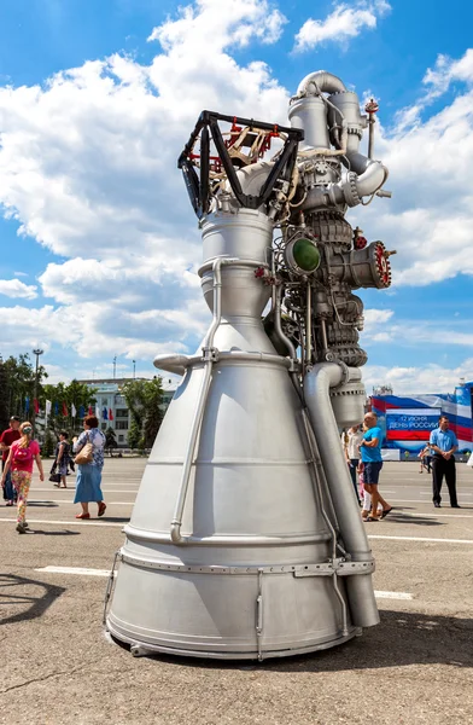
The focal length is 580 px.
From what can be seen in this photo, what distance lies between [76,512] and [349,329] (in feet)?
25.6

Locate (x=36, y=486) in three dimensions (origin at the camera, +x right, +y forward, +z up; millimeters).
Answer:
(-5855, 16938, -3626)

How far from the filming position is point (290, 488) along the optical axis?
3.81 m

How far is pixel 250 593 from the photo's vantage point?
11.4ft

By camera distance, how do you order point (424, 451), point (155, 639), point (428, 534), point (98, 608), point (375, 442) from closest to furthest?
point (155, 639) → point (98, 608) → point (428, 534) → point (375, 442) → point (424, 451)

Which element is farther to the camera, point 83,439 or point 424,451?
point 424,451

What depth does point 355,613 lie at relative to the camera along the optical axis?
3.89 m

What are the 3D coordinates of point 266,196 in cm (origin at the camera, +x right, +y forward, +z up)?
(23, 445, 128)

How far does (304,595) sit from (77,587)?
9.06 ft

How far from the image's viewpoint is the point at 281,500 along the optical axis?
373cm

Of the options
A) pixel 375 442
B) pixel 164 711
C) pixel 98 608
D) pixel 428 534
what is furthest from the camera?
pixel 375 442

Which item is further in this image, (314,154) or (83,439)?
(83,439)

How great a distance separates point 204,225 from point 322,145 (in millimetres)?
1598

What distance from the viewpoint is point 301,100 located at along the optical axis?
5.44m

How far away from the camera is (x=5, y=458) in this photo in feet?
37.8

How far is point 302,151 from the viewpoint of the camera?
5156 millimetres

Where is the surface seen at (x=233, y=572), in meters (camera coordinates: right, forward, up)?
(-0.02, 3.49, -1.26)

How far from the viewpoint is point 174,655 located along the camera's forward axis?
11.8 ft

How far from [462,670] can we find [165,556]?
76.3 inches

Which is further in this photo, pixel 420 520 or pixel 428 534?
pixel 420 520

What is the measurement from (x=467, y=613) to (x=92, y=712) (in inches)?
126

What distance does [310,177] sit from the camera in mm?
5062

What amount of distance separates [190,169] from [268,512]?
2.87m
